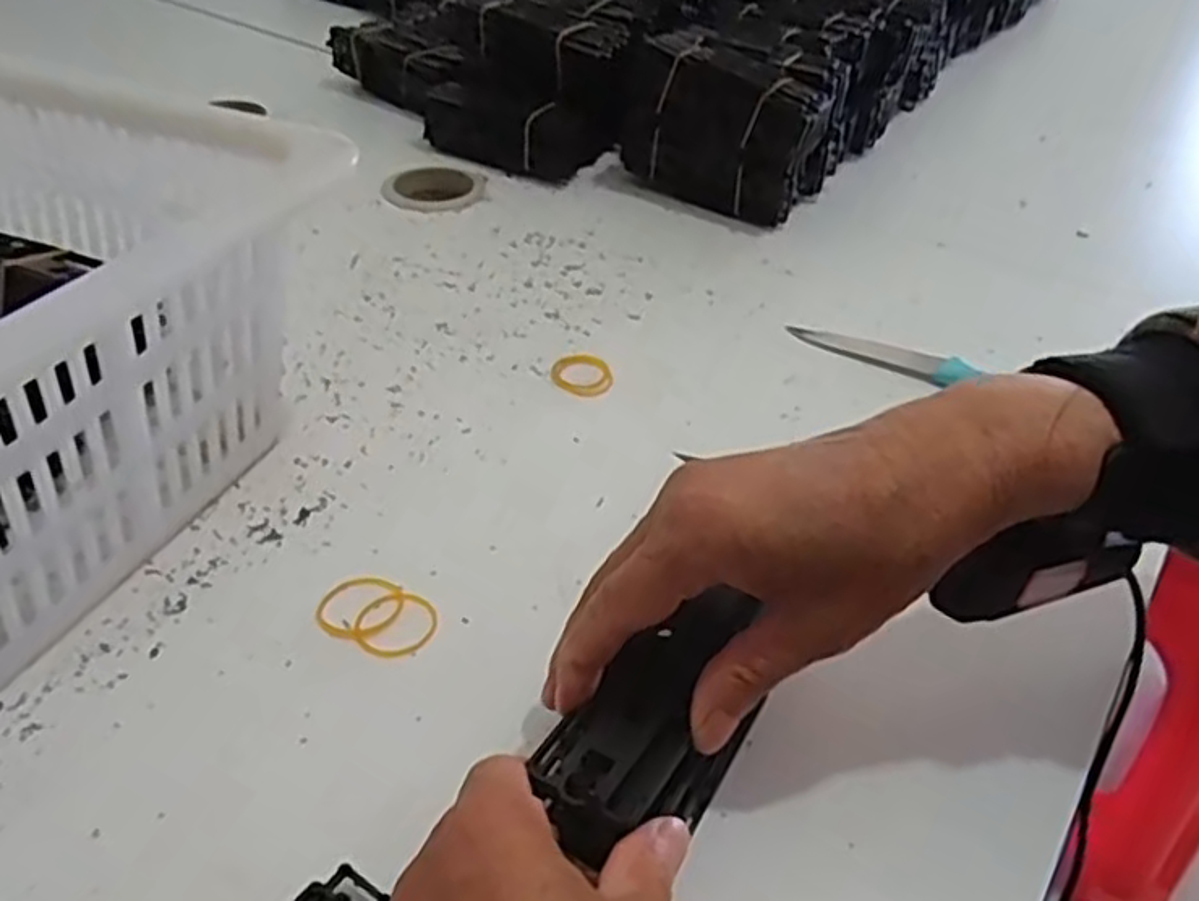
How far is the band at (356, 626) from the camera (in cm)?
37.8
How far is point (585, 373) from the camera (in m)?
0.51
